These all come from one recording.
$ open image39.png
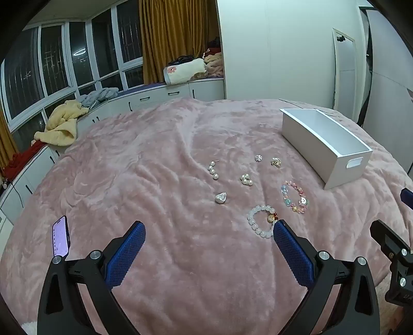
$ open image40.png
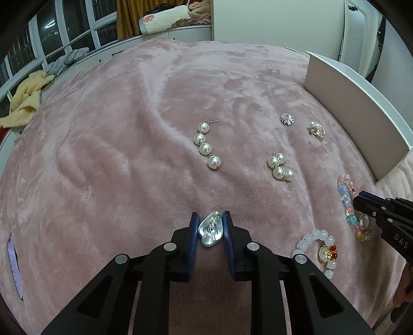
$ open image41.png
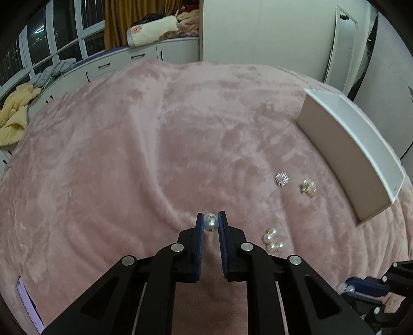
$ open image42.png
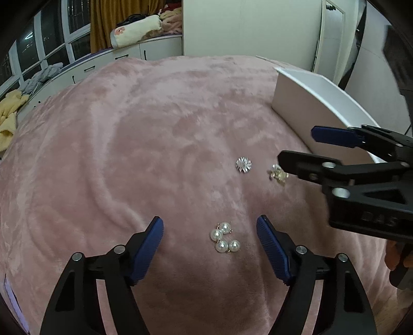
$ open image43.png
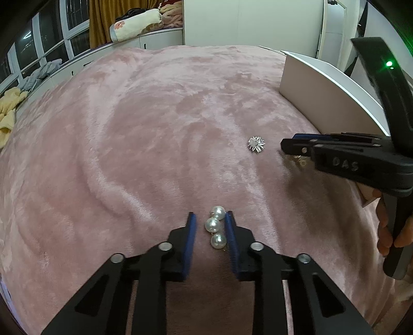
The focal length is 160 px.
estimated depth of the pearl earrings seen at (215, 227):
11.5 cm.
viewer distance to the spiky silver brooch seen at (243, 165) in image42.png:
20.3 cm.
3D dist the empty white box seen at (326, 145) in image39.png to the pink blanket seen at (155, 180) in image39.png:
39.7 cm.
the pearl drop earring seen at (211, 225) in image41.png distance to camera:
11.6 cm.
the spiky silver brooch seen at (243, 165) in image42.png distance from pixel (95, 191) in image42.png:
18.7 cm.
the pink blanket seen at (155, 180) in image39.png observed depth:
33.0 cm.
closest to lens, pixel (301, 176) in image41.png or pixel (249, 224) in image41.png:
Pixel (249, 224) in image41.png.
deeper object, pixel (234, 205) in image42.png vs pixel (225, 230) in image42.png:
Pixel (234, 205) in image42.png.
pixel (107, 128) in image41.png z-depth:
21.0 cm.
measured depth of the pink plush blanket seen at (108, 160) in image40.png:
13.7 cm.
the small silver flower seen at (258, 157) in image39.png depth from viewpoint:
40.5 cm.
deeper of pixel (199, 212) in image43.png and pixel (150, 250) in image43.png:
Pixel (199, 212) in image43.png.
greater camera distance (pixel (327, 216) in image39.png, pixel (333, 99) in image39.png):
Pixel (333, 99) in image39.png.
